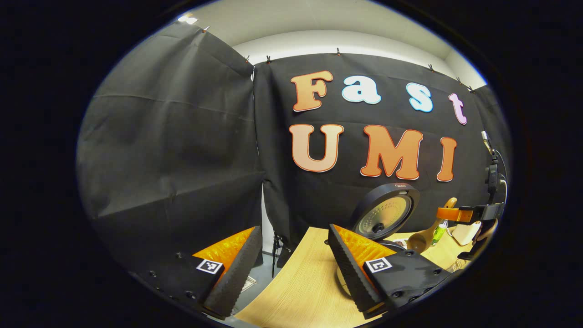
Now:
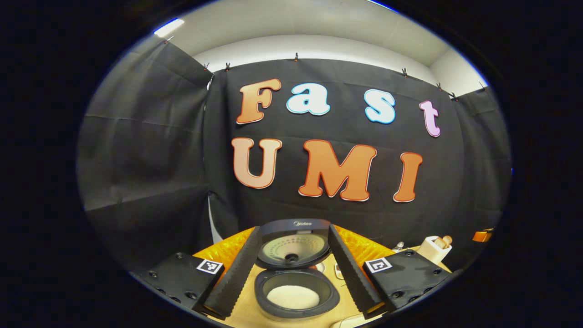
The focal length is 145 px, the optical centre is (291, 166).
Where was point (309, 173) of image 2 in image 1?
[370, 154]
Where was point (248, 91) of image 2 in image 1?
[300, 81]
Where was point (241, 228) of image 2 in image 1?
[292, 216]
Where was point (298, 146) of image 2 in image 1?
[358, 131]
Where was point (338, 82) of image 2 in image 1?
[382, 76]
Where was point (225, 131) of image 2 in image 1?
[277, 120]
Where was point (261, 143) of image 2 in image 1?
[323, 128]
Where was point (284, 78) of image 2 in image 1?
[333, 70]
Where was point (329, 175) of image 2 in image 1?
[386, 156]
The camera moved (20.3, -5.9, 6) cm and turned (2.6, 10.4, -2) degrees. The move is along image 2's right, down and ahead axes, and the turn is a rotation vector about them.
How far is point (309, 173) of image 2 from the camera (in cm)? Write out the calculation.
Match in image 1: (370, 154)
Lens distortion: too large to triangulate
Depth by eye ≈ 71.0 cm
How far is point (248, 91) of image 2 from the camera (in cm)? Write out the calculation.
Match in image 1: (300, 81)
Lens distortion: too large to triangulate
Depth by eye ≈ 79.7 cm
